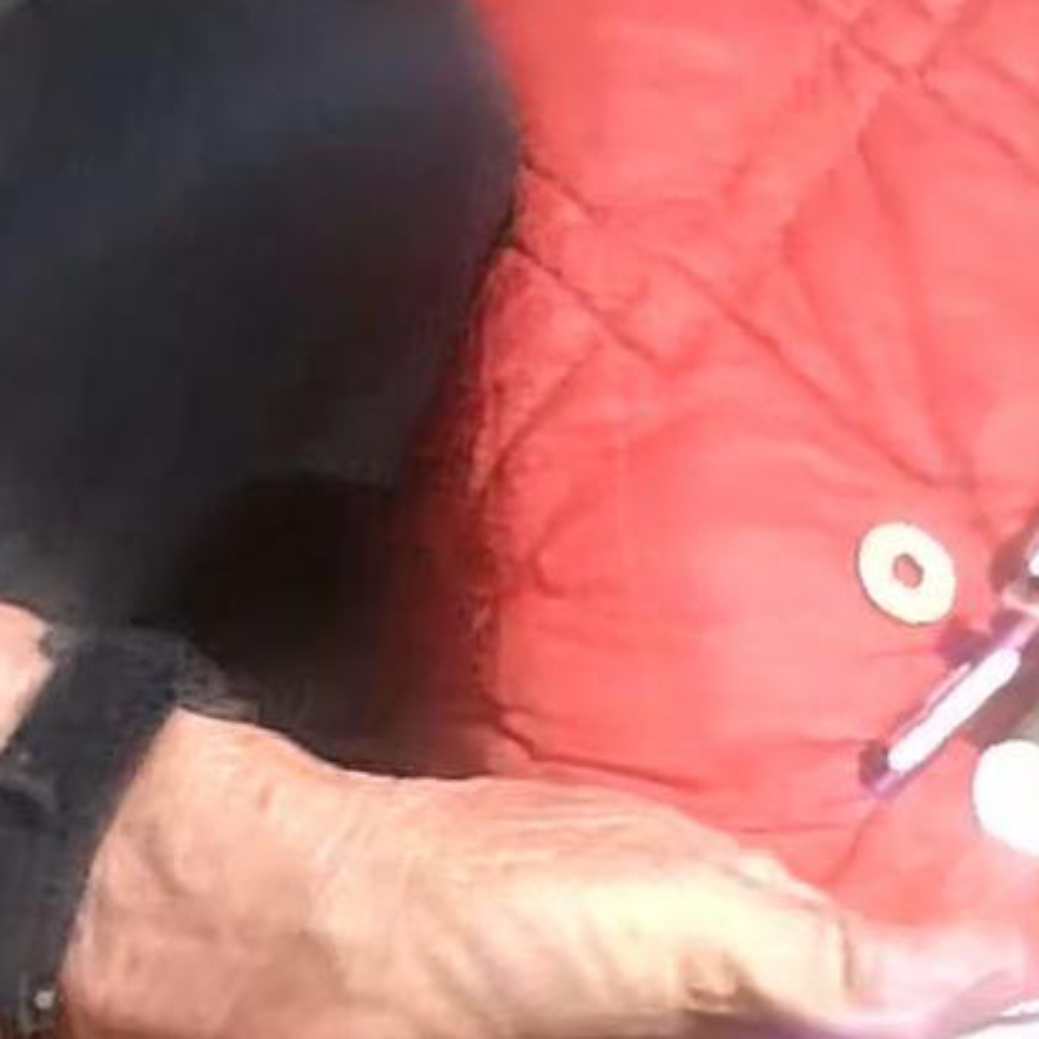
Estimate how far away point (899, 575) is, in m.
0.381
